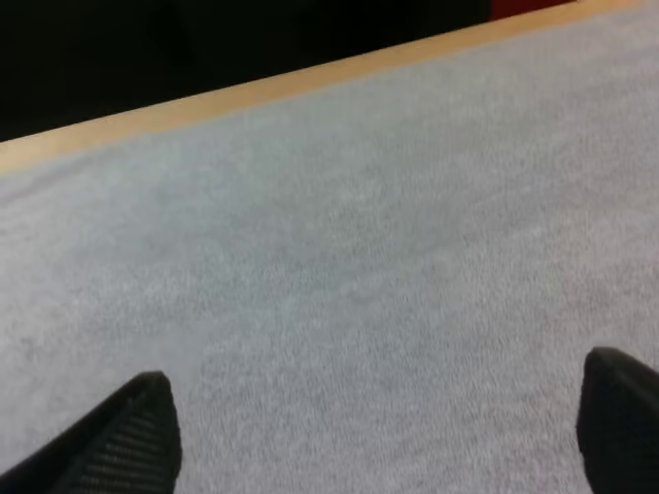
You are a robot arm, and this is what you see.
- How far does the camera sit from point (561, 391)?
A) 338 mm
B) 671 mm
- A
